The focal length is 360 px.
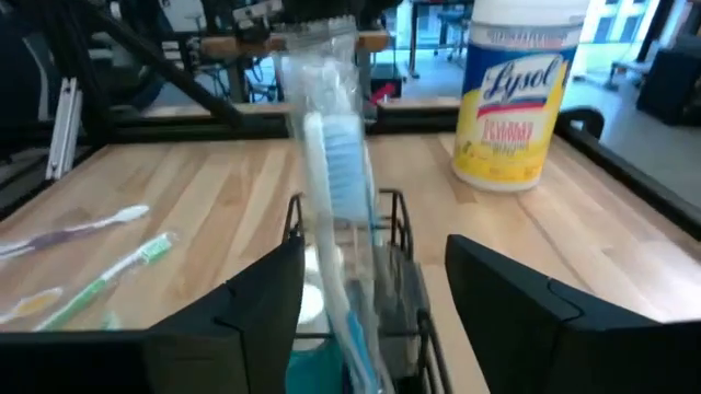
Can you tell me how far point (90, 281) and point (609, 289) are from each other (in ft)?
1.440

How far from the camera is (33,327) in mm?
270

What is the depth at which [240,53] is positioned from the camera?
145.4 cm

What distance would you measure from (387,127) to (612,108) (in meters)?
3.156

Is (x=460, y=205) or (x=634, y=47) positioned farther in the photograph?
(x=634, y=47)

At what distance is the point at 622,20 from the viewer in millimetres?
3943

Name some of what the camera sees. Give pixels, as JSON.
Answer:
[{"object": "wrapped blue brush", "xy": [333, 187]}, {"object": "caddy", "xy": [362, 286]}]

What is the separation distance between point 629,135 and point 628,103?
0.708m

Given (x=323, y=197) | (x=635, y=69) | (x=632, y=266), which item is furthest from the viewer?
(x=635, y=69)

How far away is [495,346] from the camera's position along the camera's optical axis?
0.079 meters

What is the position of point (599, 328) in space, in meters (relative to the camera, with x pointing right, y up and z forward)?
(0.040, -0.021, 0.056)

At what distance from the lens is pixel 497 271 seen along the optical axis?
7.8cm

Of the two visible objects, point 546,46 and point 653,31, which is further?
point 653,31

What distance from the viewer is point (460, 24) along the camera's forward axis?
3.996 m

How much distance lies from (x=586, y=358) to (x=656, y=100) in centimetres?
356.2

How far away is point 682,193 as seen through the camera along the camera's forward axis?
6.121 ft

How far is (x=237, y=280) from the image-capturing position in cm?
7.6

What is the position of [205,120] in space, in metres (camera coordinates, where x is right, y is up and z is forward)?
(-0.236, 0.121, 0.590)
